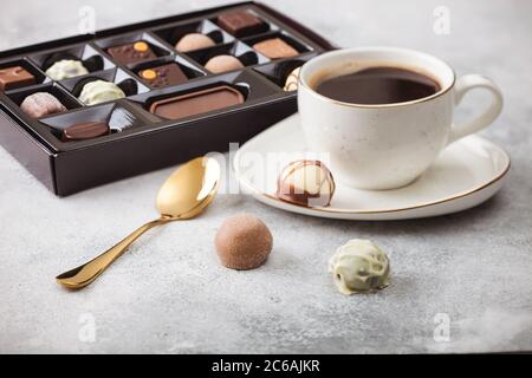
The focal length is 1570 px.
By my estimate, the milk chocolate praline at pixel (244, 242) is 79.4 cm from the camera.
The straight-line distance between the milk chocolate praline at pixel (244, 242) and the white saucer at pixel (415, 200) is 10.6 cm.
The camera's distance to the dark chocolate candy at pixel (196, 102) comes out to 91.3 cm.
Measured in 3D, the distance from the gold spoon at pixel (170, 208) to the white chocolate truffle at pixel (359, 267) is 12.1 cm.
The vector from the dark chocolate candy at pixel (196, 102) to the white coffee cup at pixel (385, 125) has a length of 14.3 cm.
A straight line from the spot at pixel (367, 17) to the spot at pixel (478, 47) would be 9.7 cm long.
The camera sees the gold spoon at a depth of 84.3 cm.
